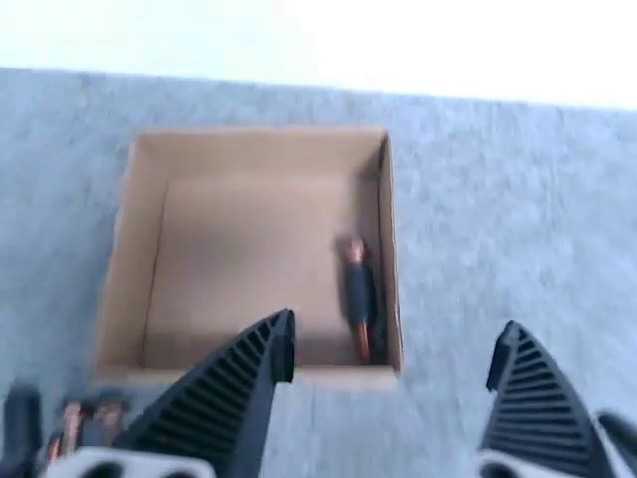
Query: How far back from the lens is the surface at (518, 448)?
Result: 0.081m
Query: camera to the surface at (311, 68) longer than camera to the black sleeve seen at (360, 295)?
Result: yes
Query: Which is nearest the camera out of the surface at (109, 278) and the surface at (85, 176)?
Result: the surface at (109, 278)
